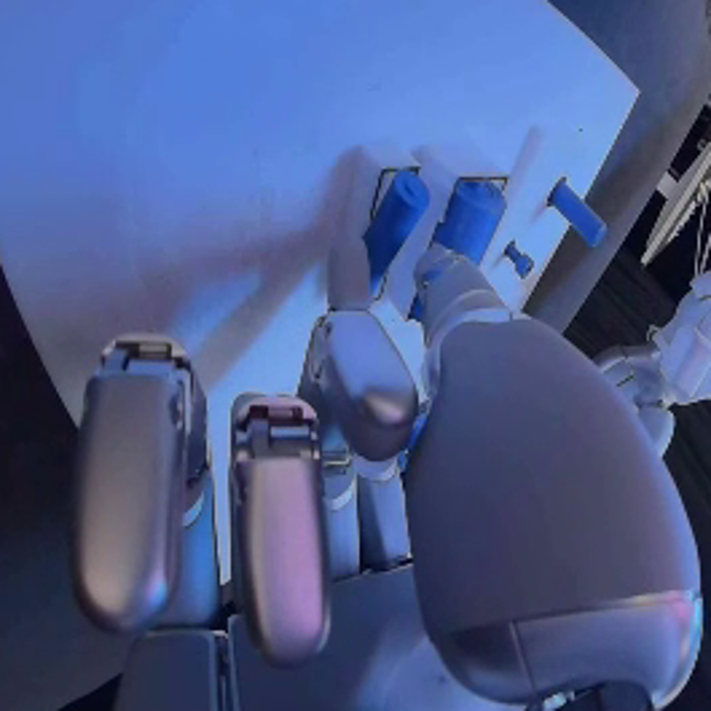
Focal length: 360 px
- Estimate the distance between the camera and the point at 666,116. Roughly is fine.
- 12 in
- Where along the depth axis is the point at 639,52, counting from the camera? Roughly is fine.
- 7 in
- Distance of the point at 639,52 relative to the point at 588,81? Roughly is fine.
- 3 in
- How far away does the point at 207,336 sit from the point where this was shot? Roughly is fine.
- 5 in
